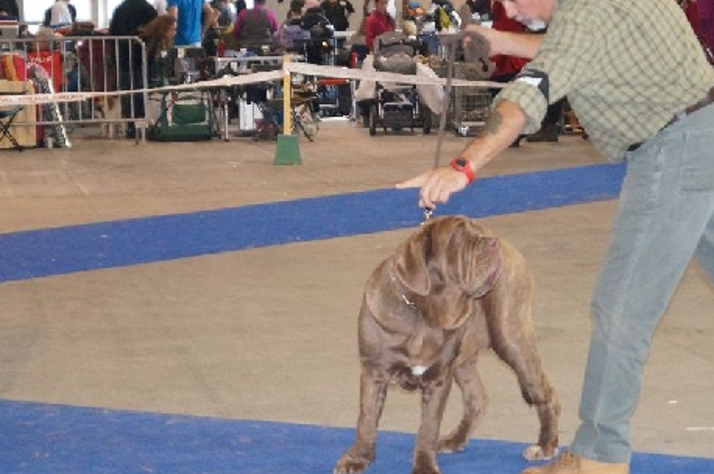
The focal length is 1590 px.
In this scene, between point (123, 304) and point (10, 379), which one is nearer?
point (10, 379)

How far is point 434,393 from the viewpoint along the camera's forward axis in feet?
14.9

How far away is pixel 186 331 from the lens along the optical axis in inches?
291

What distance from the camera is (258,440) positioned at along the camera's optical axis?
535 cm

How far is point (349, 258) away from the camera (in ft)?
30.9

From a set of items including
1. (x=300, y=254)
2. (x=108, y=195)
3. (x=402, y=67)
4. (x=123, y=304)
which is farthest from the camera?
(x=402, y=67)

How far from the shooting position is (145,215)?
1169cm

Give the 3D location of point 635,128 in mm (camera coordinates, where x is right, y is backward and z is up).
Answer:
(763, -4368, 297)

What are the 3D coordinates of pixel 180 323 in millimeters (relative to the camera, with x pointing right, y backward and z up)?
(-848, -7606, -415)

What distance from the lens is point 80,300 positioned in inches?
324

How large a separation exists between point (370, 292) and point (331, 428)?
1.15 m

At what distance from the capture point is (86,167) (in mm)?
15554

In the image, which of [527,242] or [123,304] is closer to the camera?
[123,304]

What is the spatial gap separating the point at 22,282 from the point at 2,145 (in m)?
9.13

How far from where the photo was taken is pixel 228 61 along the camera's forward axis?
18.1m

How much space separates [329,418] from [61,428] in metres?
0.95

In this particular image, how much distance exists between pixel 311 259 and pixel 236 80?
566 centimetres

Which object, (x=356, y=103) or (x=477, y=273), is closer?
(x=477, y=273)

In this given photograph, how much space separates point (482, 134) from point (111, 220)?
762cm

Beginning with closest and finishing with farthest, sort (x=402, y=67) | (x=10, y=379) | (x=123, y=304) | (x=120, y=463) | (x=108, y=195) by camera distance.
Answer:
(x=120, y=463) < (x=10, y=379) < (x=123, y=304) < (x=108, y=195) < (x=402, y=67)

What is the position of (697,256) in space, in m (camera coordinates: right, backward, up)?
(1.00, -4.70, -0.06)

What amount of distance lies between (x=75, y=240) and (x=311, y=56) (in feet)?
34.7

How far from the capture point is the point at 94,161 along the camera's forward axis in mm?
16186
